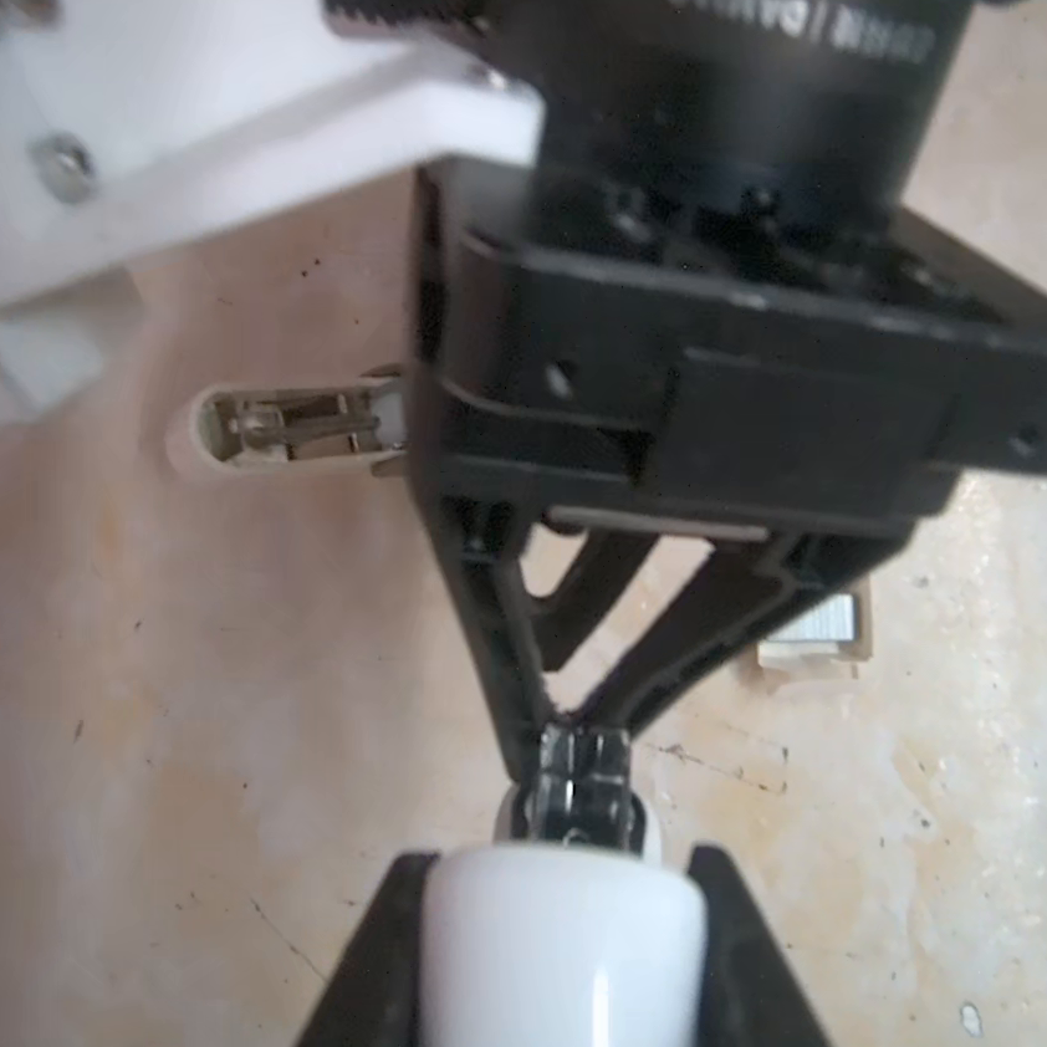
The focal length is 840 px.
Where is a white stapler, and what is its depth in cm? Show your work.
Location: (561, 1005)
Endpoints: (419, 1009), (698, 1009)
Size in pixels = 698 - 419 = 279 px
True size ≈ 2.3 cm
Depth = focal length * true size / size in pixels = 840 * 2.3 / 279 = 6.9 cm
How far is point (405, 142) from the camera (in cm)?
8.4
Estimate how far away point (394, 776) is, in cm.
25.1
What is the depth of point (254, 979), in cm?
24.6
